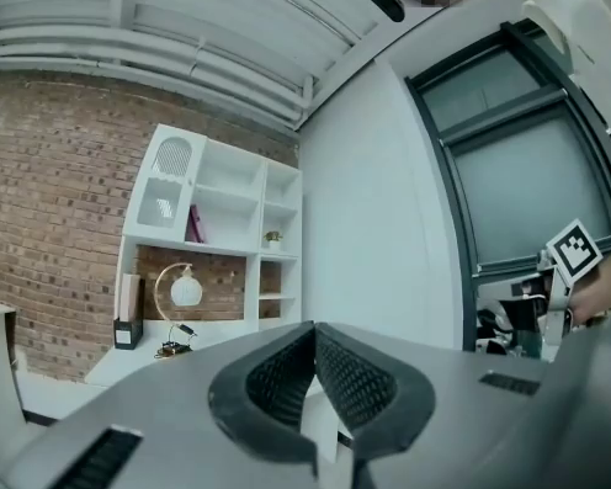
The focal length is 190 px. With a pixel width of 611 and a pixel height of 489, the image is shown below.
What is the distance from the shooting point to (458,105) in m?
0.89

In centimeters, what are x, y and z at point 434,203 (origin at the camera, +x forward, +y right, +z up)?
(70.9, 57.0, 17.2)

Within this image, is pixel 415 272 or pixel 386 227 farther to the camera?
pixel 386 227

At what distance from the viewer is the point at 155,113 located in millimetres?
1005

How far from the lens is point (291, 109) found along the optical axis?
139.0 cm

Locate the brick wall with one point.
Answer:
[31, 181]

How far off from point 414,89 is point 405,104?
47.9 centimetres

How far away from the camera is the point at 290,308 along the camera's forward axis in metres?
1.24

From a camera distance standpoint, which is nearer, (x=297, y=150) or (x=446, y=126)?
(x=446, y=126)

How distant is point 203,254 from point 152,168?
2.034ft

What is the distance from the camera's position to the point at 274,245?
119.9 cm

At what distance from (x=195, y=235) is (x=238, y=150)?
599mm

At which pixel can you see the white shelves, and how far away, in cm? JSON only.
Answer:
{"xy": [227, 207], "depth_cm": 118.0}

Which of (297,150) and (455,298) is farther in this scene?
(297,150)

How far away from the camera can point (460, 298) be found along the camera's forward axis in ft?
2.37

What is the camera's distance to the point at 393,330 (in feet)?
2.67

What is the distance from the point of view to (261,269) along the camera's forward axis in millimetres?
1343

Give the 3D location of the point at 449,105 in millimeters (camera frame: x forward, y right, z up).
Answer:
(946, 1071, 1020)

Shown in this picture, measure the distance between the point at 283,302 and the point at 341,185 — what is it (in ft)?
3.01
